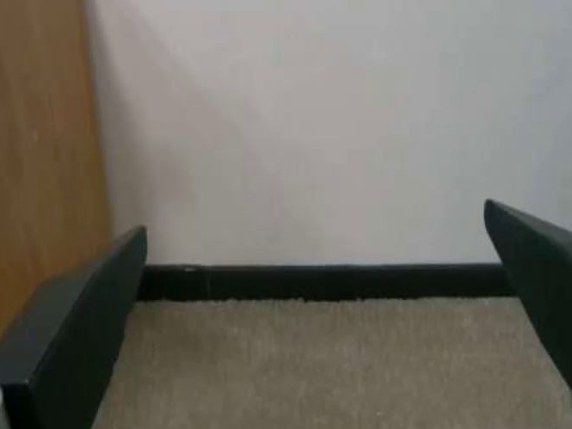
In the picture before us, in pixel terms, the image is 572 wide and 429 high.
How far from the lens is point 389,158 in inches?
26.64

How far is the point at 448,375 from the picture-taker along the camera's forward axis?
670mm

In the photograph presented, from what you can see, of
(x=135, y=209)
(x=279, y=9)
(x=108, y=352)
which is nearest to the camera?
(x=108, y=352)

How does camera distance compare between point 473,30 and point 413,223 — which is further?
point 413,223

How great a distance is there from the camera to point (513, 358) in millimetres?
697

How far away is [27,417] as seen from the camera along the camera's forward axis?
0.077 m

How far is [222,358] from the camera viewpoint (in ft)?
2.229

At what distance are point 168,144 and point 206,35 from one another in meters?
0.144

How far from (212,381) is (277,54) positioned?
38.4 centimetres

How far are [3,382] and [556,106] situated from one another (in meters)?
0.765

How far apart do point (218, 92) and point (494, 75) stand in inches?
16.59

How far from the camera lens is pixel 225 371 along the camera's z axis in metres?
0.663

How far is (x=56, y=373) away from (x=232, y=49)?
0.563 meters

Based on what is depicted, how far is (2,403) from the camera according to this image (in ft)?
0.241

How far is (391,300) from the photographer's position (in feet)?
2.561

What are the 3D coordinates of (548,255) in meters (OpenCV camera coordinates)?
(0.061, 0.007, 0.098)

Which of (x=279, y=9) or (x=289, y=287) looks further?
(x=289, y=287)

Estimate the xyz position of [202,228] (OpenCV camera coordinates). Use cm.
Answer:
(-14.2, 1.7, 71.5)

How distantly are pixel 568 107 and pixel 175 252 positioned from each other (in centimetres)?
66.8

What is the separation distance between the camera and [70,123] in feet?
1.798

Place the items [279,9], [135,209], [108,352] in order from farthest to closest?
[135,209]
[279,9]
[108,352]

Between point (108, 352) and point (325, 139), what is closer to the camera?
point (108, 352)

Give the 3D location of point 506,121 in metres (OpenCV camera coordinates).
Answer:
(0.351, -0.111, 0.659)
